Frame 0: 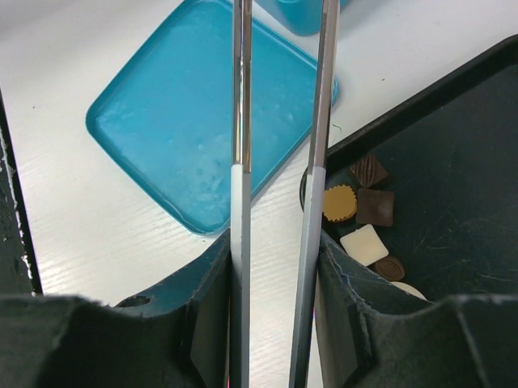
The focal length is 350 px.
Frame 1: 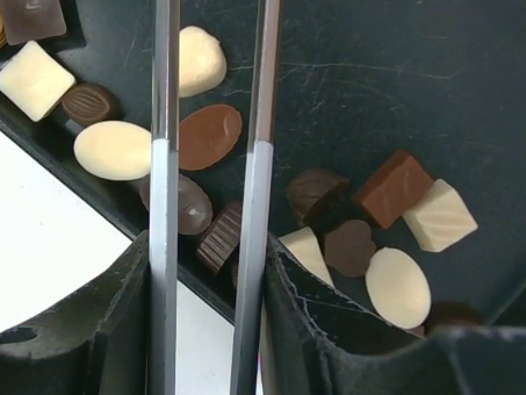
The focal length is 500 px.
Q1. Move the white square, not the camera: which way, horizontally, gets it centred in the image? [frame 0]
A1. left

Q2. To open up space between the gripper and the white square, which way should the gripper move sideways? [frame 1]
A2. right

